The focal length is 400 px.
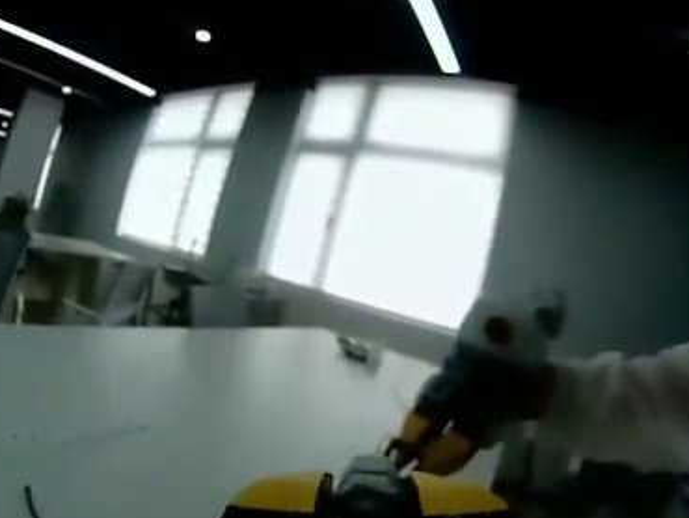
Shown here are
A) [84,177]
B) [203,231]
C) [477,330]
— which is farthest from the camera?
[84,177]

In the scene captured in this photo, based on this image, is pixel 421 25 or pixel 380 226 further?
pixel 380 226

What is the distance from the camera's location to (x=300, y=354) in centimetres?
151.4

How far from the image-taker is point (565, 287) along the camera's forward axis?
2094 mm

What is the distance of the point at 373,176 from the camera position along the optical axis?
2792 mm

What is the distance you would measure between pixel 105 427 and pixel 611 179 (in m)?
2.673

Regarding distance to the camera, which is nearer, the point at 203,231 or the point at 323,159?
the point at 323,159

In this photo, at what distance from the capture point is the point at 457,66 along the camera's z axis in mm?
2258

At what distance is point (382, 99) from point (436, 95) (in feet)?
1.369

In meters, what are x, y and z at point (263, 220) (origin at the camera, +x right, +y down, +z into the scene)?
(-0.645, -0.309, 3.087)

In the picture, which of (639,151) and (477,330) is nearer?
(477,330)

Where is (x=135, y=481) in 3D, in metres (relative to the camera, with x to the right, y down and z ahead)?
(-0.302, 0.304, 0.432)

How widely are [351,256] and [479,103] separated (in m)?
1.428

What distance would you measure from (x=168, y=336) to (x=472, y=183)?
2043 mm

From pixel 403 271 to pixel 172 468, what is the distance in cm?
223.0

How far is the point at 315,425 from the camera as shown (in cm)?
83.8

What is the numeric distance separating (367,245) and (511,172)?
1.098 metres

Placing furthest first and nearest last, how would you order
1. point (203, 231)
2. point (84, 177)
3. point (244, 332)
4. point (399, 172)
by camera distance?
point (84, 177)
point (203, 231)
point (399, 172)
point (244, 332)

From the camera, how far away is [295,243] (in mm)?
3017

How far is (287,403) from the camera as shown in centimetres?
94.3

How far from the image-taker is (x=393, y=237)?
2671 millimetres

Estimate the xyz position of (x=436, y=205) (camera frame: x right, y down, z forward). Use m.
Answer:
(0.611, -0.360, 2.566)

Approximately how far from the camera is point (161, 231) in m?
3.668
